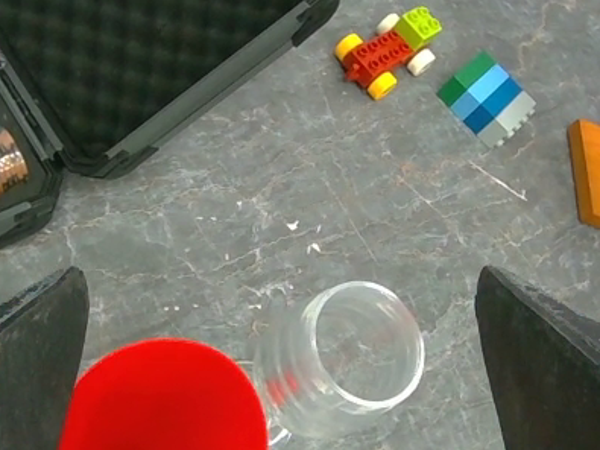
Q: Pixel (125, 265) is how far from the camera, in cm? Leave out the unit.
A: 45.8
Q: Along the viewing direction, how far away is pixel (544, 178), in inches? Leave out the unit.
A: 26.2
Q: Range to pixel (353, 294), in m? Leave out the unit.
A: 0.314
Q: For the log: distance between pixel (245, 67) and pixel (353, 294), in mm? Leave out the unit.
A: 176
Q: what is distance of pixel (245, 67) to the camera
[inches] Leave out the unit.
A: 16.2
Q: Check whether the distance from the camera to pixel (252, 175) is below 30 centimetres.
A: No.
